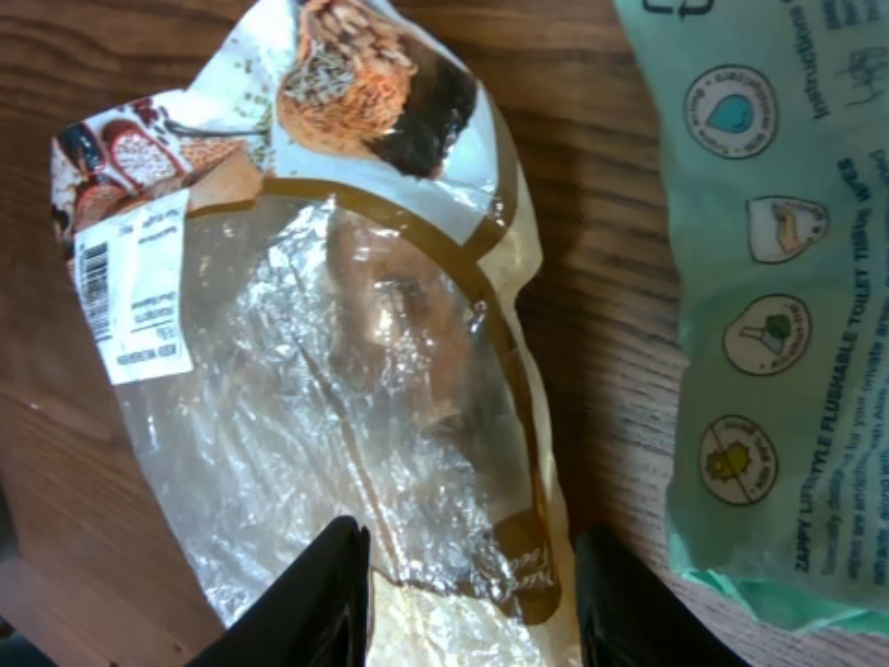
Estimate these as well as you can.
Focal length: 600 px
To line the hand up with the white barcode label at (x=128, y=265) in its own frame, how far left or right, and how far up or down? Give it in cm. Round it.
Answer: left by 8 centimeters, up by 3 centimeters
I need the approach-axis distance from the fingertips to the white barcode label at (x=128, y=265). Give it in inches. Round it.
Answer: 2 inches
